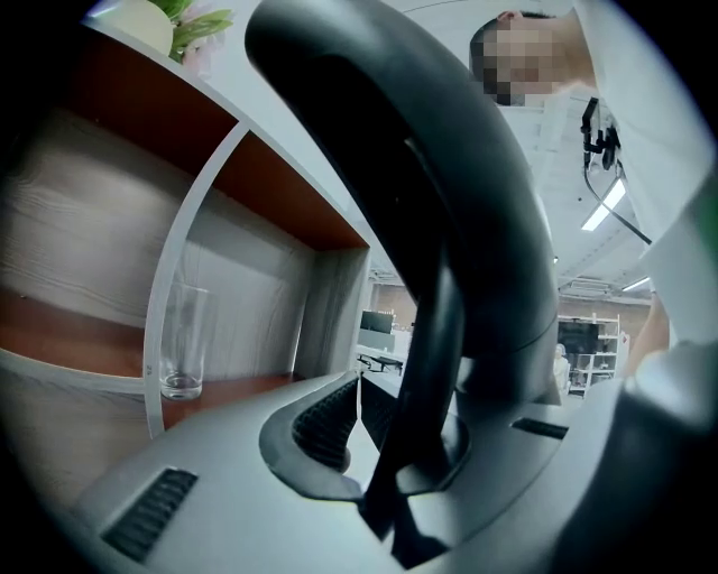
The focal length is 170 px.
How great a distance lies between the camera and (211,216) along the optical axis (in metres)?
0.18

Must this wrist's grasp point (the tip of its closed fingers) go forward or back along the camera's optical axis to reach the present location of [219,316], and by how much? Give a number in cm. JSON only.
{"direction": "forward", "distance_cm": 9.4}

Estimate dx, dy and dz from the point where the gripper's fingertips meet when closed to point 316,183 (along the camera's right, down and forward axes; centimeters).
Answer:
(-5.5, -17.9, 7.1)

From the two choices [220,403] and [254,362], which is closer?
[220,403]

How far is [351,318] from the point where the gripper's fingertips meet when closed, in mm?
191

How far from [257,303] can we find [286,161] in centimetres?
21.5

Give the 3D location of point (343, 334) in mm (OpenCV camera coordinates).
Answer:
(-23, 84, 300)

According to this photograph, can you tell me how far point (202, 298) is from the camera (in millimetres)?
182

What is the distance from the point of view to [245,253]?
0.23 meters

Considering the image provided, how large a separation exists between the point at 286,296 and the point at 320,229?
0.14 metres

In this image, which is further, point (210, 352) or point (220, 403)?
point (210, 352)

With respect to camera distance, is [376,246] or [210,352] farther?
[376,246]

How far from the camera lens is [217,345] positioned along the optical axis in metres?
0.20

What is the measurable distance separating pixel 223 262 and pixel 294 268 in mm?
135

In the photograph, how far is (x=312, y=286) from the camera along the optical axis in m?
0.36

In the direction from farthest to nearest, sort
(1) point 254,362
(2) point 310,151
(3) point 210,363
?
(2) point 310,151 > (1) point 254,362 > (3) point 210,363

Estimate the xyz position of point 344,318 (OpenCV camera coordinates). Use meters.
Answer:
(-0.022, 0.056, 0.307)

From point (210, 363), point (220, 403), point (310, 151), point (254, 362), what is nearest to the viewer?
point (220, 403)

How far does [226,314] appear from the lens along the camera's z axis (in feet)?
0.70

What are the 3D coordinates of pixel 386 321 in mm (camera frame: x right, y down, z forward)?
(426, 477, 2396)

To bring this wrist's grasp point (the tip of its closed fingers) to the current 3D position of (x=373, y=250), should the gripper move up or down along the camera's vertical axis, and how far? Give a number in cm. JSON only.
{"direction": "up", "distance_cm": 12.6}

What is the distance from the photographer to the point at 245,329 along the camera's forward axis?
0.791 ft

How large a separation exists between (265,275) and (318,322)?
136 mm

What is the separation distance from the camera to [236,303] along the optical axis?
0.23 m

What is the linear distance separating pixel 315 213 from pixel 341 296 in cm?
15.7

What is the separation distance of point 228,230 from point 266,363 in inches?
9.21

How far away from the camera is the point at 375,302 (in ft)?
16.35
